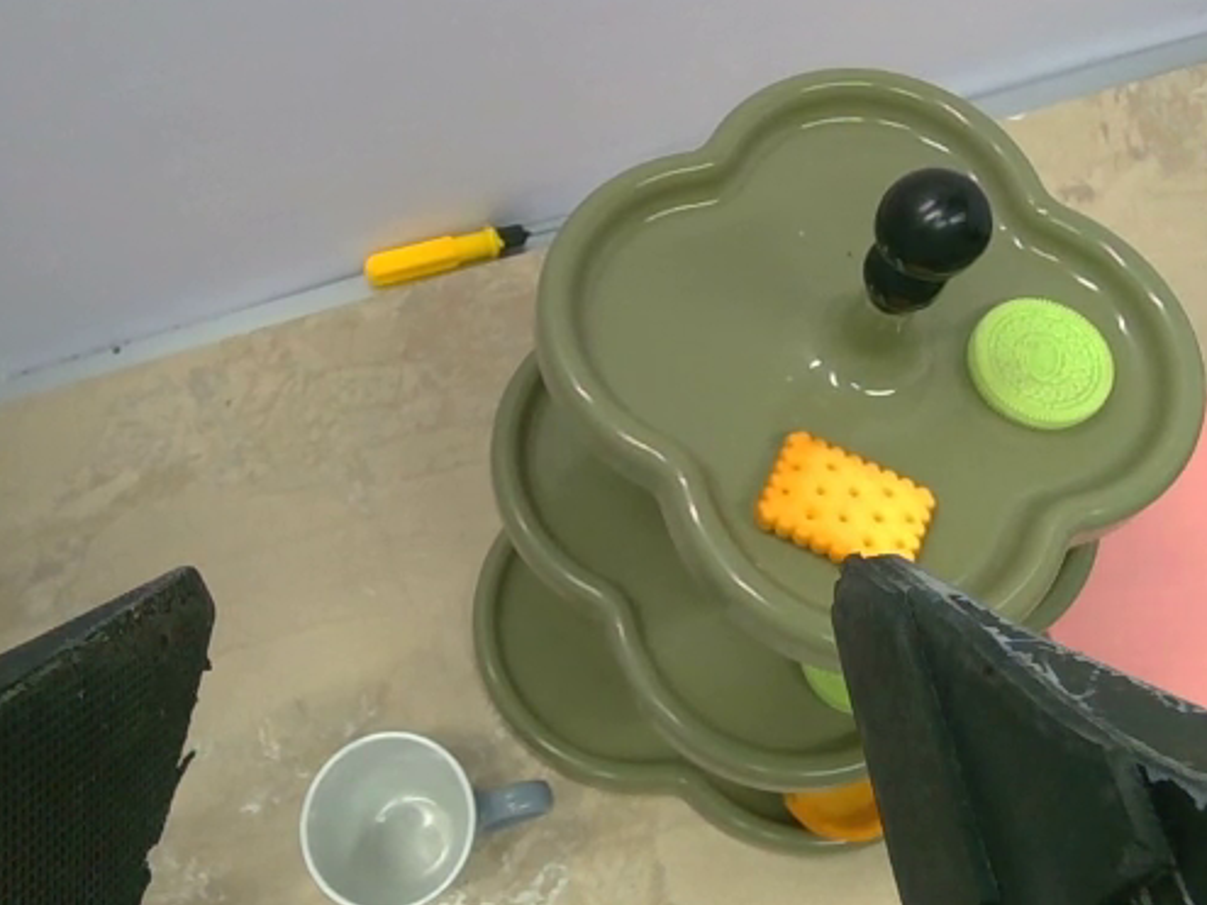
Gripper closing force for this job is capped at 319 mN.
To grasp the green round pastry seen at column 1042, row 362, what opening width is needed in inches? Round it. Close to 2 inches.
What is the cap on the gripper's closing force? 319 mN
would the orange biscuit seen at column 847, row 496 be more than 3 inches across
Yes or no? no
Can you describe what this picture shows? A gripper is over a green tiered stand holding toy-like biscuits, with a mug and a yellow-handled tool on the surface nearby.
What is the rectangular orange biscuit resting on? The top tier of the green stand
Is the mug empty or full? Empty
